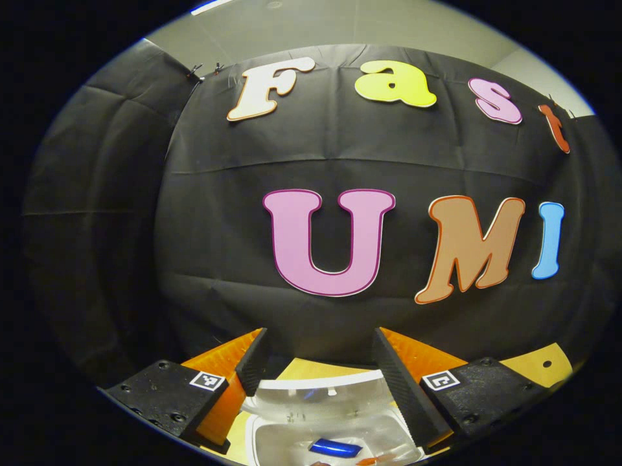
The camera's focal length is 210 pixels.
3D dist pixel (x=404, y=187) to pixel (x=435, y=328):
0.45 m
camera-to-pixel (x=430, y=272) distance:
0.42 m
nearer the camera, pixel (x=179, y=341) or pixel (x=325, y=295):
pixel (x=325, y=295)
